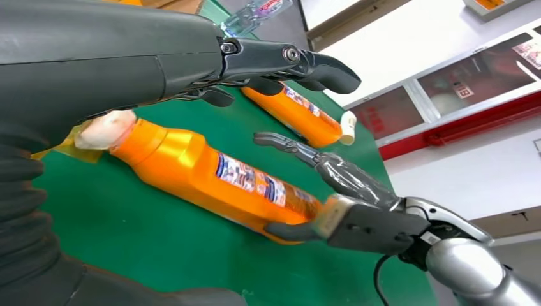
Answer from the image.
The scene depth at pixel 215,282 is 32.2 cm.
Between pixel 272,210 and pixel 118,268, the one lying at greater depth is pixel 272,210.
